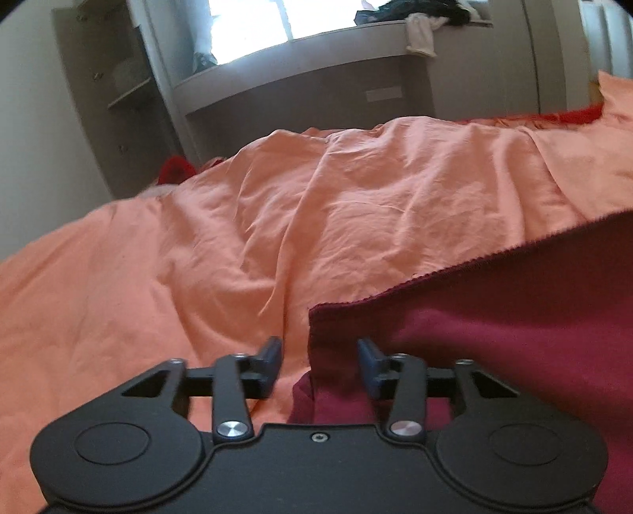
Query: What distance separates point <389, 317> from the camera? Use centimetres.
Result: Approximately 18.2 centimetres.
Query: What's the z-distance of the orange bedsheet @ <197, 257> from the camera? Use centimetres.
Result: Approximately 34.7 centimetres.
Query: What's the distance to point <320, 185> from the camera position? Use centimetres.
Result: Approximately 36.9 centimetres.
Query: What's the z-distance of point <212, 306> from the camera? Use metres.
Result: Approximately 0.281 metres.
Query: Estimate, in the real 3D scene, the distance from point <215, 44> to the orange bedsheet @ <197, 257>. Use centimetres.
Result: Approximately 222.4 centimetres.
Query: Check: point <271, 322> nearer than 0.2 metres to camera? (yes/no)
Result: No.
